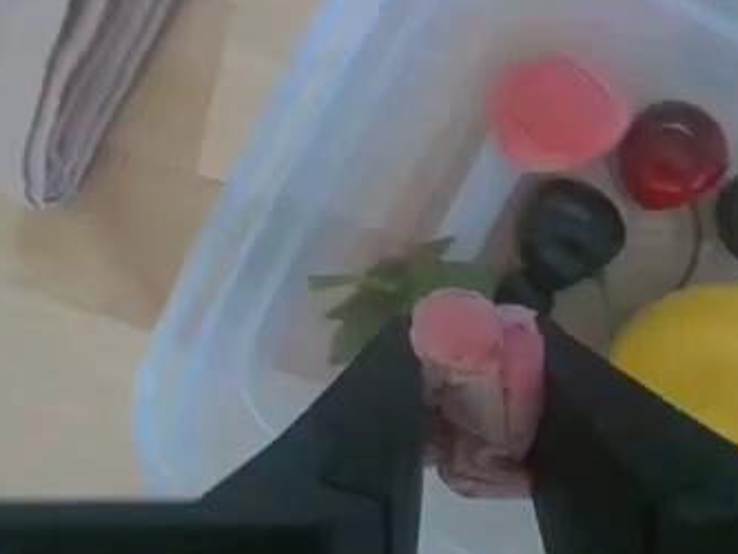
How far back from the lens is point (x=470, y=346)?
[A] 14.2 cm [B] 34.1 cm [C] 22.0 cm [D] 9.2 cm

D

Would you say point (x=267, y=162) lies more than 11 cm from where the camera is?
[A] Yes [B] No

A

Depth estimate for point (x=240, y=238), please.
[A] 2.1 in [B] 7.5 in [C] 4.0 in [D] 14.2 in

B

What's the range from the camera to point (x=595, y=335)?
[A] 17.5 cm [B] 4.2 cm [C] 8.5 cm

A

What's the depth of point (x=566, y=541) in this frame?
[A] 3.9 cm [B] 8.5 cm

B

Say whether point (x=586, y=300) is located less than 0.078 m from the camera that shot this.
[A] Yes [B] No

B

